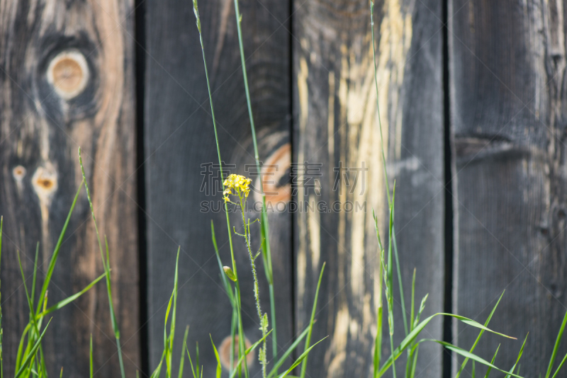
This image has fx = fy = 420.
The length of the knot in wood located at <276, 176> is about 55 millimetres.
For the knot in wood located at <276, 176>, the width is 25 millimetres.
